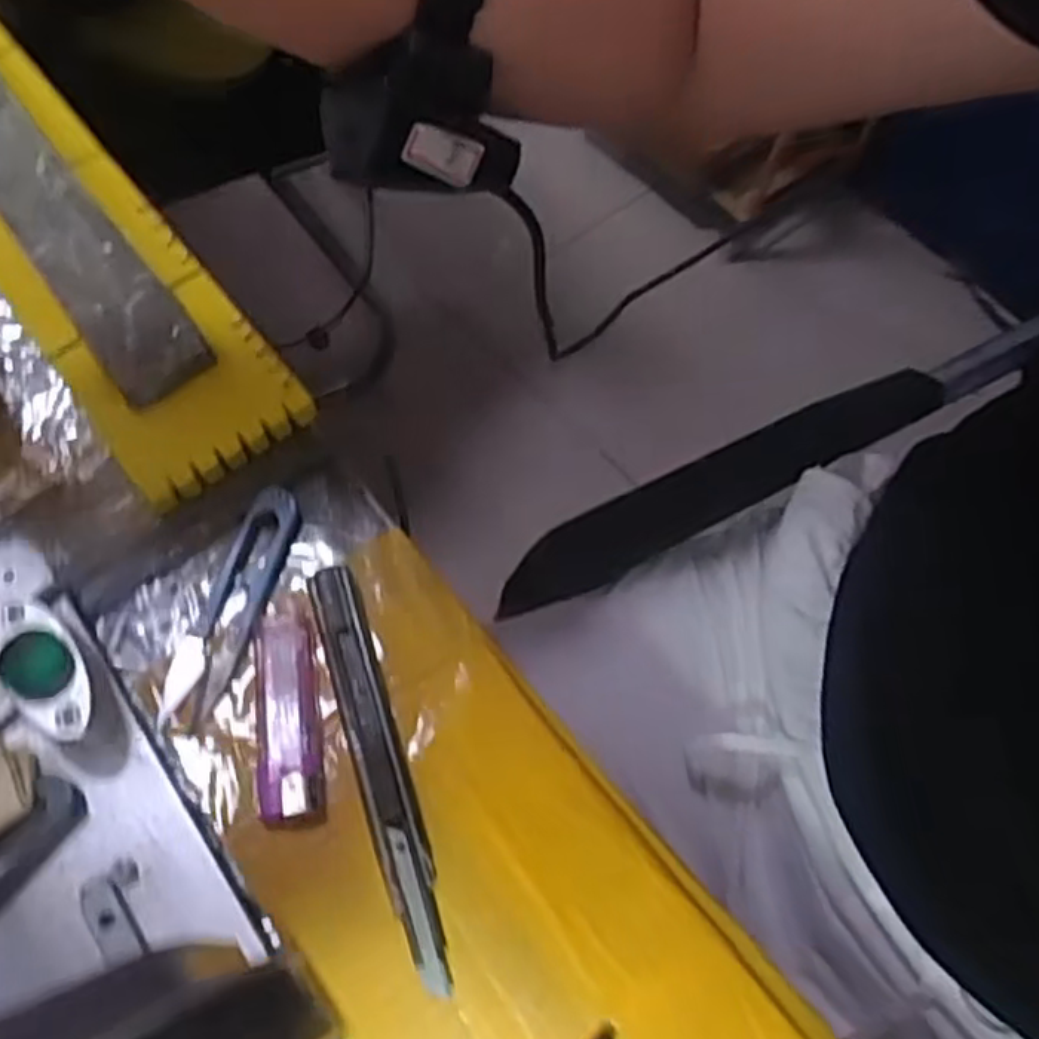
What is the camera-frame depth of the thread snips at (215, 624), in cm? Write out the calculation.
Edge pixels: (289, 490), (165, 730)
Actual size across the line of sight ≈ 10.6 cm
Size in the image = √((289 − 165)² + (730 − 490)²) = 270 px
Focal length ≈ 940 px
Depth = focal length × actual size ÷ size in the image = 940 × 10.6 ÷ 270 = 36.9 cm
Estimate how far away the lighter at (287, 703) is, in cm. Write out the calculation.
Edge pixels: (293, 604), (291, 829)
Actual size across the line of sight ≈ 8.3 cm
Size in the image = √((293 − 291)² + (829 − 604)²) = 225 px
Depth = focal length × actual size ÷ size in the image = 940 × 8.3 ÷ 225 = 34.7 cm
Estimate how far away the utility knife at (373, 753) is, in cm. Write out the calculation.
Edge pixels: (324, 566), (444, 996)
Actual size across the line of sight ≈ 16.2 cm
Size in the image = √((444 − 324)² + (996 − 566)²) = 446 px
Depth = focal length × actual size ÷ size in the image = 940 × 16.2 ÷ 446 = 34.1 cm
